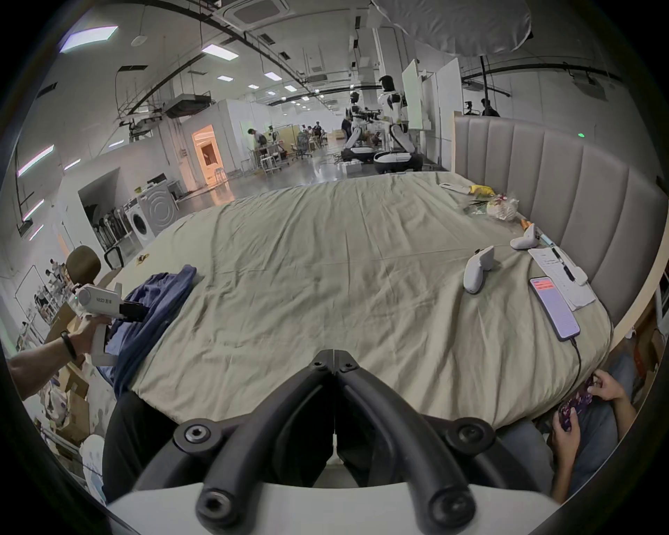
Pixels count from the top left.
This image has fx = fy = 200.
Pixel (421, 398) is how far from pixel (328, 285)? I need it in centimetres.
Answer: 26.1 cm
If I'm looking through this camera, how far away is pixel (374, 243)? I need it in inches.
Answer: 18.9 in
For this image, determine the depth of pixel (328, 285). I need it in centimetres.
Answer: 38.9 cm
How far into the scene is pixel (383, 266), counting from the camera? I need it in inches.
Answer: 16.0 in
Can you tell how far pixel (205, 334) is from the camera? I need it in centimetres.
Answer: 32.1 cm
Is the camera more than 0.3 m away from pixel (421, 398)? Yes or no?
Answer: No
